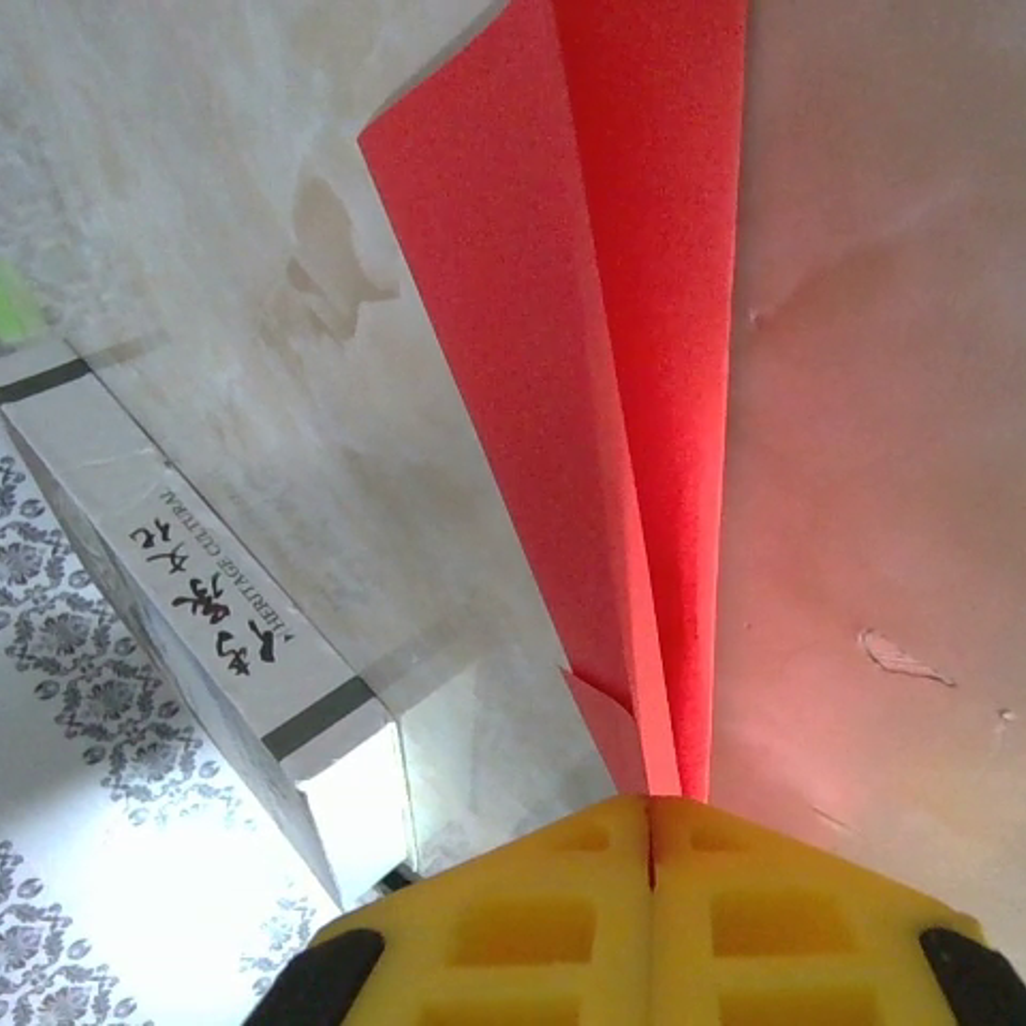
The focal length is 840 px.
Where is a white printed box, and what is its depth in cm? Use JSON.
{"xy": [302, 727], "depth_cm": 30.1}
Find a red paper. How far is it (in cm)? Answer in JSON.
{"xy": [552, 176], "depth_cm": 10.3}
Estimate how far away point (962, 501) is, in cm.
8.8
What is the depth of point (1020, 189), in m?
0.069
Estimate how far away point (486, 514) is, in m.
0.170
